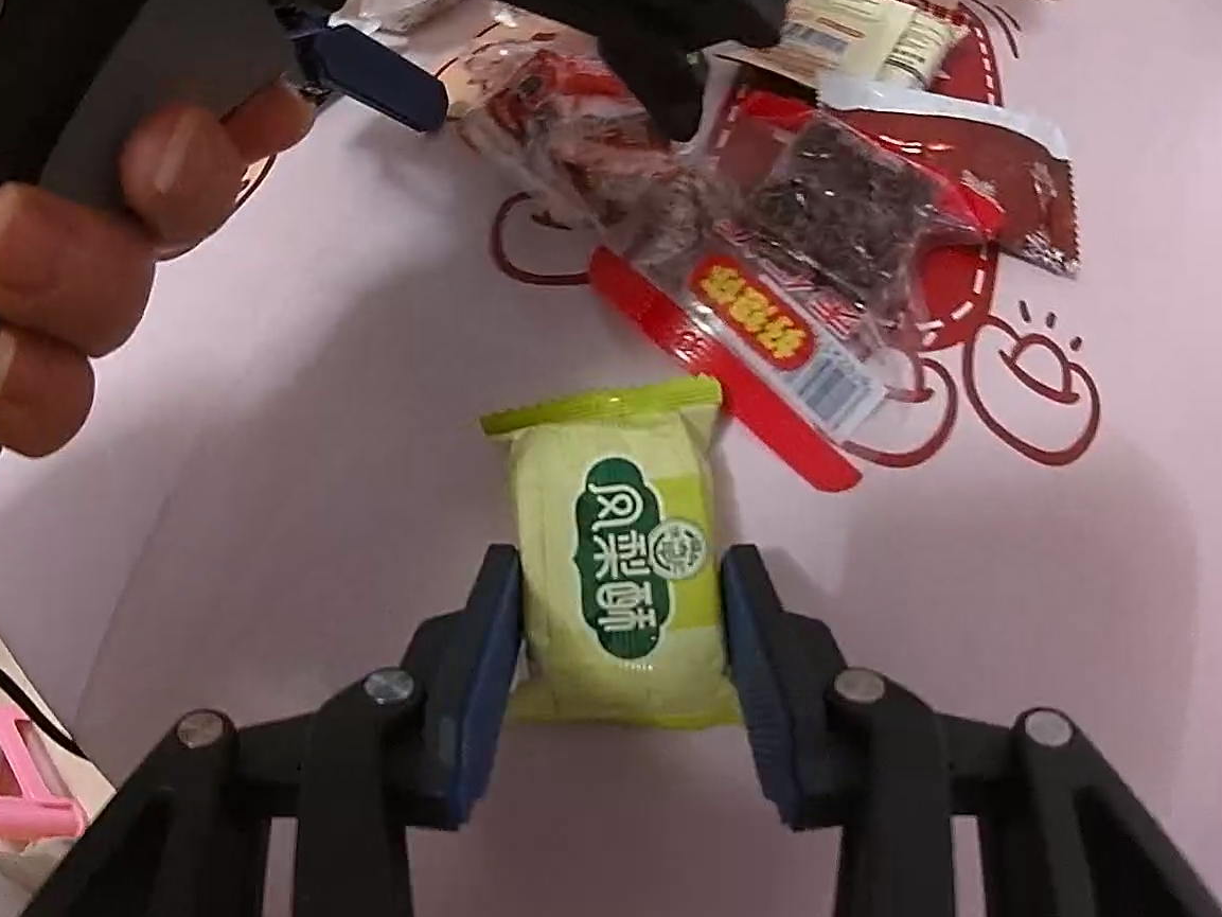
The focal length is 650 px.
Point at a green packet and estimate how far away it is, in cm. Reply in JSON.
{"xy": [604, 470], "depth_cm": 11.9}
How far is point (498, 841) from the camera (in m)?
0.106
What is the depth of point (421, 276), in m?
0.170
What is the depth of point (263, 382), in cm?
15.9
